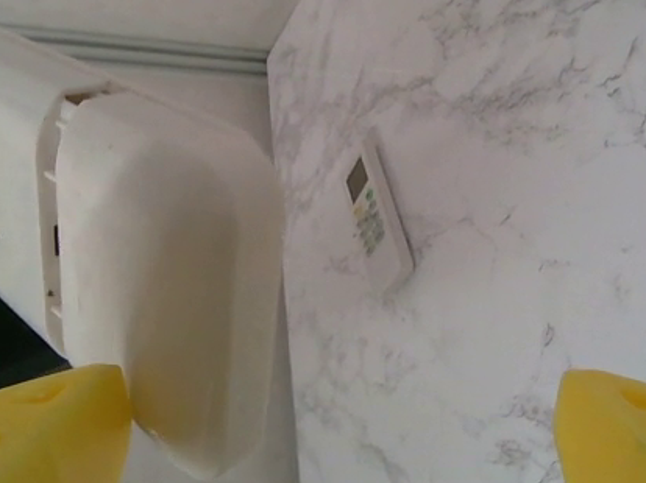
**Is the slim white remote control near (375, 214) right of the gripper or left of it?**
right

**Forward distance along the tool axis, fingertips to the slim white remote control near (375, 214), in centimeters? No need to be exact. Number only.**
36

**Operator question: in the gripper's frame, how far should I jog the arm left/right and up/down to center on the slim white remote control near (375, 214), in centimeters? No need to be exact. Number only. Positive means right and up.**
3, -17

